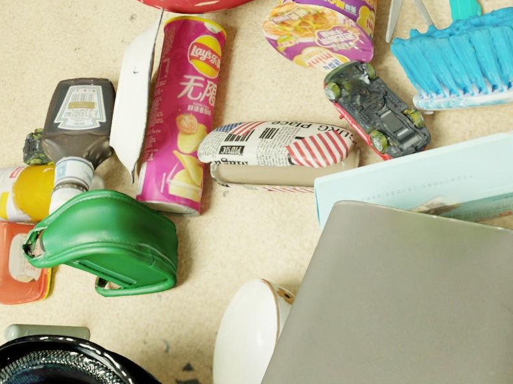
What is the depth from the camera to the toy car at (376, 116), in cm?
56.7
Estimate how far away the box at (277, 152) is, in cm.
58.7
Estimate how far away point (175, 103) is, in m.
0.619
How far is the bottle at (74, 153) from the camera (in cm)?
67.3
